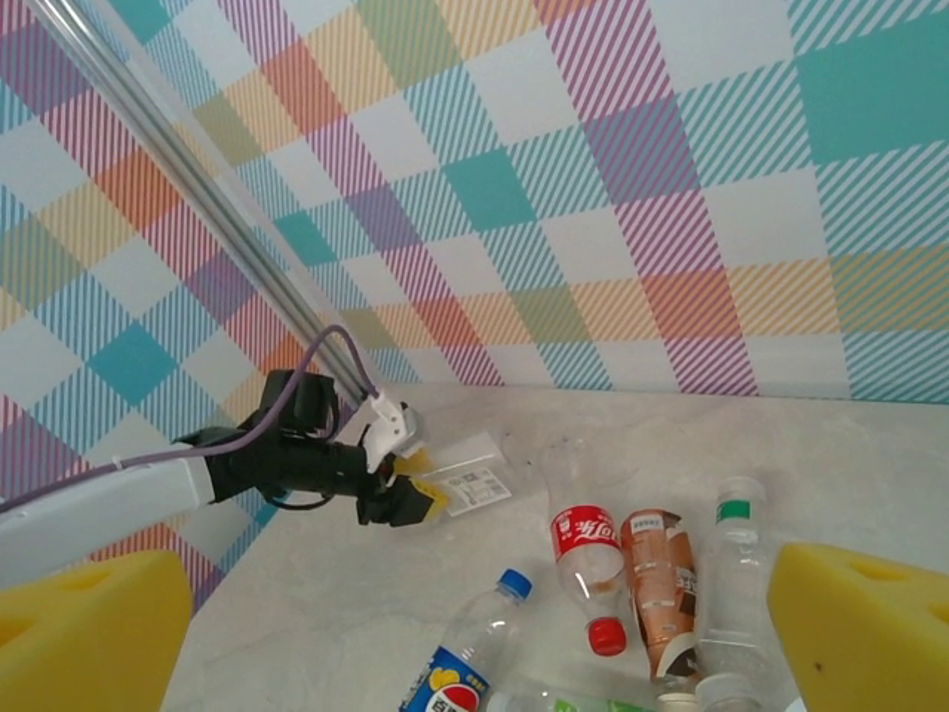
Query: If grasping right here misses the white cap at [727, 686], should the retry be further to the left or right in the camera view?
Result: right
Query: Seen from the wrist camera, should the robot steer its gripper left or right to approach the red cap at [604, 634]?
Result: right
